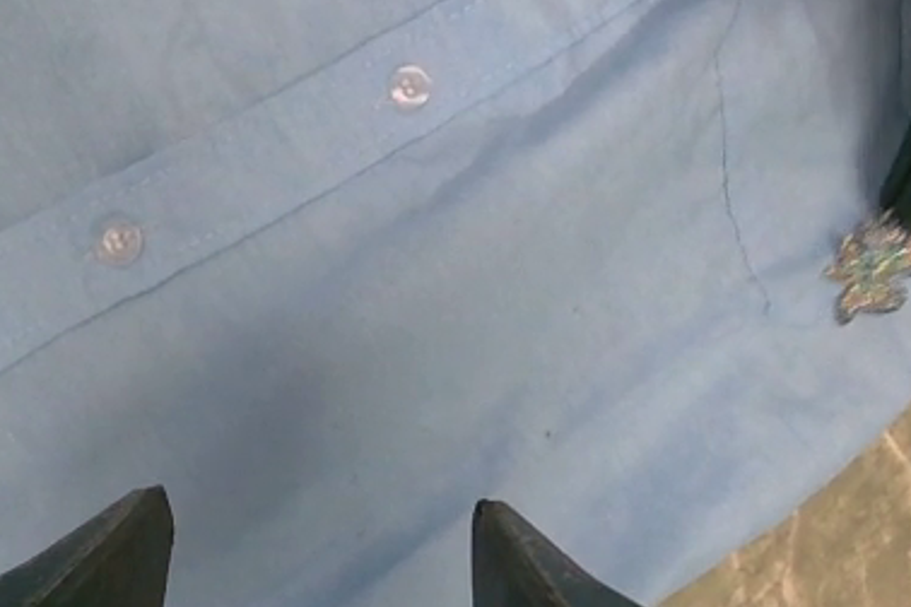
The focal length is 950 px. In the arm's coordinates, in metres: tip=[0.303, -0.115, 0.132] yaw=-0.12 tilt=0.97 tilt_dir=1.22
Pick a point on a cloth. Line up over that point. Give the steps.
Cloth: pixel (34, 189)
Where the gripper would land: (202, 488)
Error right in the picture ≈ -0.047 m
Error up in the picture ≈ 0.078 m
Picture right, in the arm's axes = (cos(yaw), sin(yaw)) = (cos(-0.12), sin(-0.12)) = (0.993, -0.120)
Picture up, in the arm's axes = (-sin(yaw), cos(yaw)) = (0.120, 0.993)
Move = error right · picture right + error up · picture up = -0.047 · (0.993, -0.120) + 0.078 · (0.120, 0.993) = (-0.037, 0.083) m
Target = tip + move = (0.303, -0.115) + (-0.037, 0.083) = (0.266, -0.032) m
Distance to move = √((-0.037)² + 0.083²) = 0.091 m
Lined up before the move (within 0.02 m)? 0.091 ≥ 0.02, so no
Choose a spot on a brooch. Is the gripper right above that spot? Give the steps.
Brooch: pixel (880, 254)
Where the gripper would land: (202, 488)
Error right in the picture ≈ 0.212 m
Error up in the picture ≈ 0.077 m
Picture right, in the arm's axes = (cos(yaw), sin(yaw)) = (cos(-0.12), sin(-0.12)) = (0.993, -0.120)
Picture up, in the arm's axes = (-sin(yaw), cos(yaw)) = (0.120, 0.993)
Move = error right · picture right + error up · picture up = 0.212 · (0.993, -0.120) + 0.077 · (0.120, 0.993) = (0.220, 0.051) m
Target = tip + move = (0.303, -0.115) + (0.220, 0.051) = (0.523, -0.064) m
Distance to move = √(0.220² + 0.051²) = 0.226 m
Lined up (within 0.02 m)? 0.226 ≥ 0.02, so no
